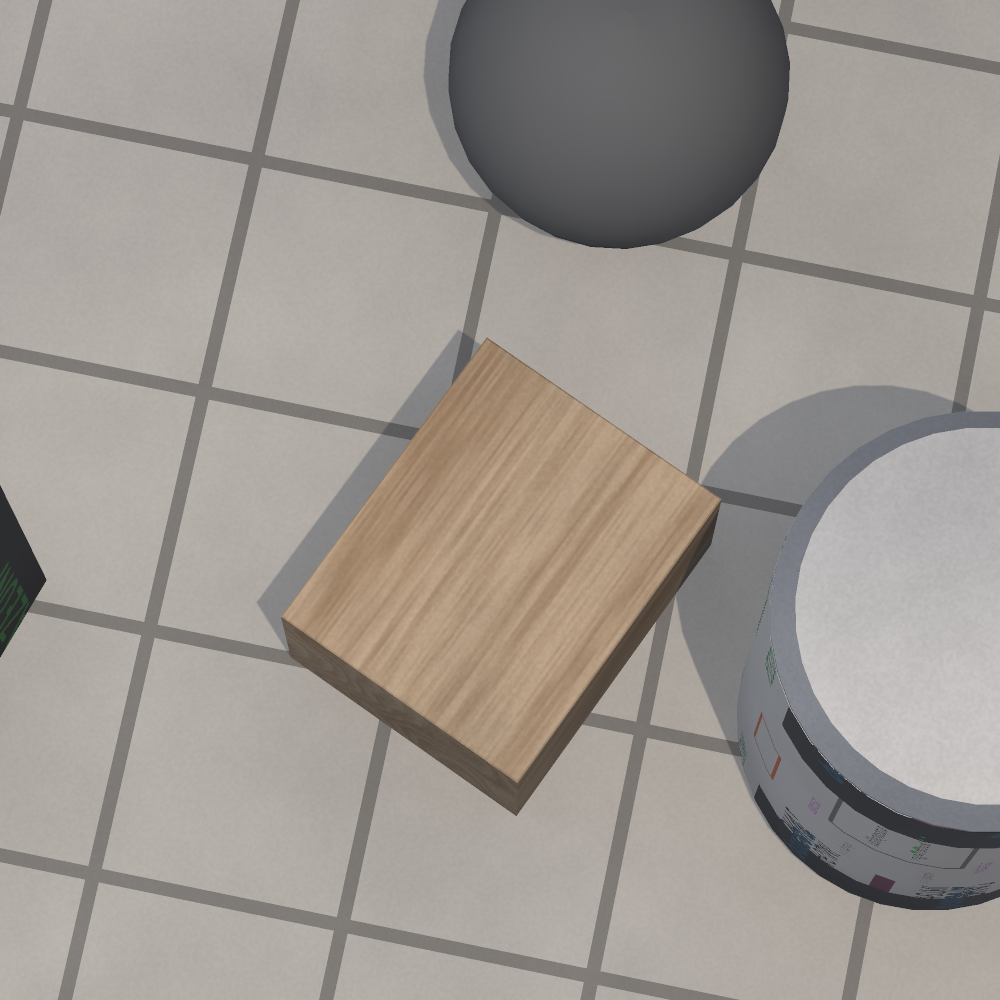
Going straight from the spot at pixel (247, 175) to the ball at (618, 110) covers 10 cm.
The distance from the camera to the spot at pixel (446, 36) is 87 cm.
The camera sees the ball at (618, 110) at a depth of 80 cm.
The block at (501, 575) appears at a camera distance of 80 cm.
Measured point to point, the block at (501, 575) and the spot at pixel (662, 8) are 11 cm apart.
Between the spot at pixel (247, 175) and the spot at pixel (982, 547), the one that comes first in depth is the spot at pixel (982, 547).
As far as I can tell, the spot at pixel (951, 735) is 72 cm from the camera.
